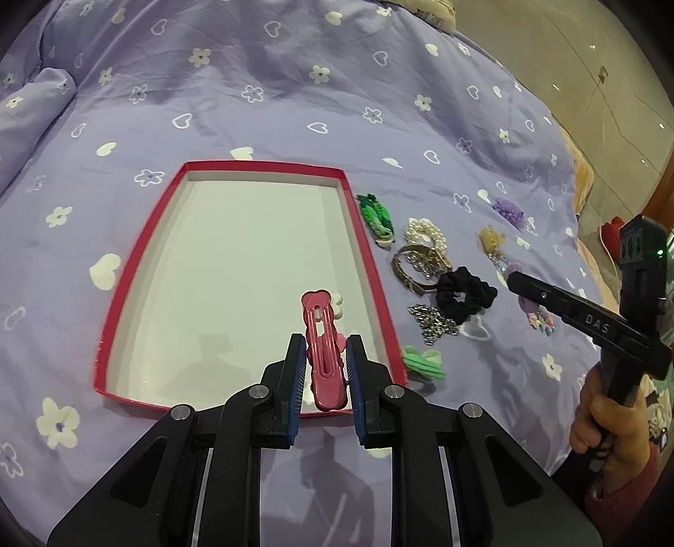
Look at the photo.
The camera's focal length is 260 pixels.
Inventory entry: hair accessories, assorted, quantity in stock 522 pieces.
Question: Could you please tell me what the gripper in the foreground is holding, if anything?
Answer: A pinkish-red hair clip.

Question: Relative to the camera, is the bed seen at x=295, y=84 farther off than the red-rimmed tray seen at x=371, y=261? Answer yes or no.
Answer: Yes

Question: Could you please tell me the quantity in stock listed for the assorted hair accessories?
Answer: 522 pieces.

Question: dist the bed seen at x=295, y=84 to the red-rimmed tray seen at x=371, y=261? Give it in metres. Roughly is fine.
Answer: 0.41

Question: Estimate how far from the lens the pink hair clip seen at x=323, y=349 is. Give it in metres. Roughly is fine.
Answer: 0.11

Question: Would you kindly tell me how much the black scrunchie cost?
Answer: I'm sorry, but the price can't be told from the photo.

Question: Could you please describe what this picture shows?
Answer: A black gripper holds a pinkish-red hair clip over a white tray with a red rim, on a purple sheet patterned with flowers and hearts, with various hair ties and jewelry lying to the right and a hand holding another black device.

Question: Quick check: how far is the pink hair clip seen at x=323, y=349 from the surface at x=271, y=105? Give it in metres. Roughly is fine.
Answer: 0.46

